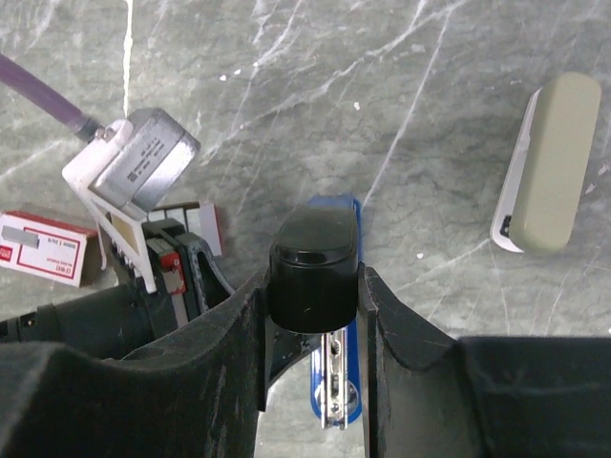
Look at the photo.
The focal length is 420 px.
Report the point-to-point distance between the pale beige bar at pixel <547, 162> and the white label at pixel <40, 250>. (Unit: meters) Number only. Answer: 0.326
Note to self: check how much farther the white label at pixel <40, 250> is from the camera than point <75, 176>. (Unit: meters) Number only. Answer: 0.127
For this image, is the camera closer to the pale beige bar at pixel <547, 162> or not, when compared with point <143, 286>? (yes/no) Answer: no
